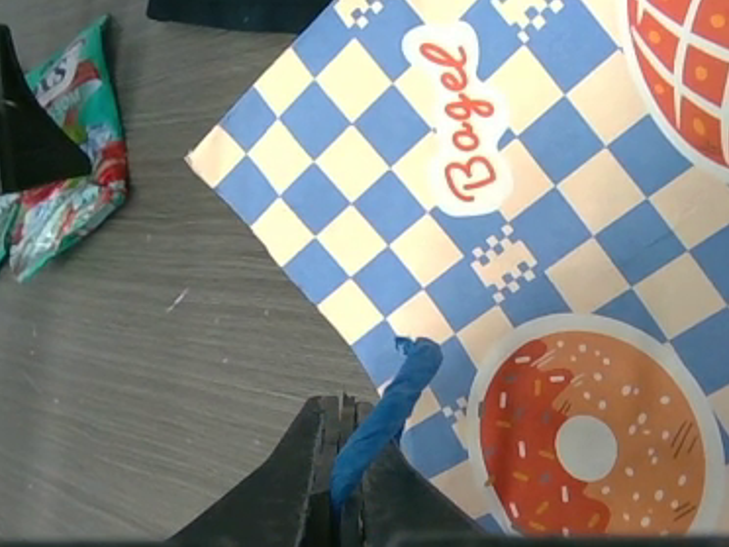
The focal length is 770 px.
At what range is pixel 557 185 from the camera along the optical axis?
14.7 cm

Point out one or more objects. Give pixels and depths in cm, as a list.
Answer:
- paper bag (655,236): 14.0 cm

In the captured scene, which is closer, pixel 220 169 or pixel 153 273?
pixel 220 169

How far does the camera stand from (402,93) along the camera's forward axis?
0.508 ft

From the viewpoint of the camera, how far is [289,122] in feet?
0.542

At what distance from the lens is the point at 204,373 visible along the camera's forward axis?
0.458 meters

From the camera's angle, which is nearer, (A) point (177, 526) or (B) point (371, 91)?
(B) point (371, 91)

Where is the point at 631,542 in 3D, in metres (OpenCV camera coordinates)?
(0.012, 0.012, 0.034)

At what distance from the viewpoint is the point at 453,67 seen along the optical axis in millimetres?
149

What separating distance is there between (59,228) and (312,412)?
457 millimetres

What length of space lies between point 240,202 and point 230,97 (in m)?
0.315

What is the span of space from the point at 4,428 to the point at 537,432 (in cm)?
58.0

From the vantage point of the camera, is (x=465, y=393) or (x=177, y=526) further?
(x=177, y=526)

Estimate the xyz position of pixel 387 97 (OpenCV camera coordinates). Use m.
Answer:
(0.004, -0.035, 0.156)

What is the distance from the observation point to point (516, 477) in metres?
0.155

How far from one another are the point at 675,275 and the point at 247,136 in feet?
0.300

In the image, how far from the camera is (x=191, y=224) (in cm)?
48.3

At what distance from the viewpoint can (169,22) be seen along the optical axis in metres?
0.520
